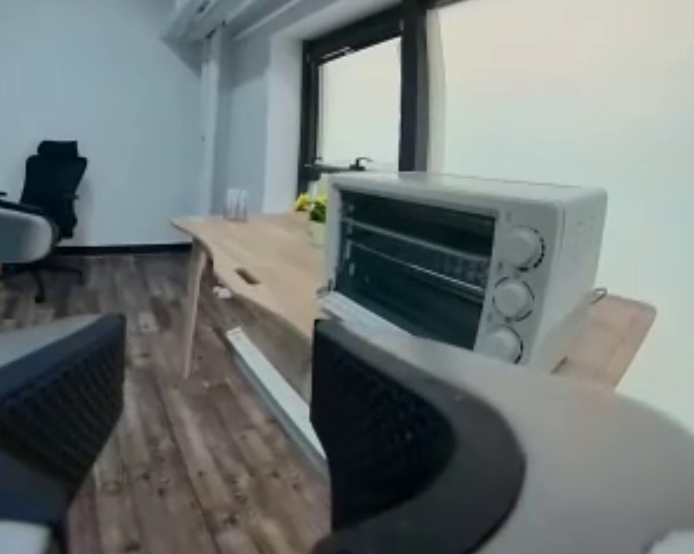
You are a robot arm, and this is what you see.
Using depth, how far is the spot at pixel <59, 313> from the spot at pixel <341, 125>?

about 201 centimetres

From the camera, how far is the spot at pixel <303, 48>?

about 204 centimetres

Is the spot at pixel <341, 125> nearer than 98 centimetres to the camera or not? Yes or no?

no

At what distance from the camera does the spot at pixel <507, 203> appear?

about 44 centimetres

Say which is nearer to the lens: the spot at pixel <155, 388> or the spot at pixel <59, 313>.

the spot at pixel <155, 388>

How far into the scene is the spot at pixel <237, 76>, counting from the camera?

about 229 centimetres

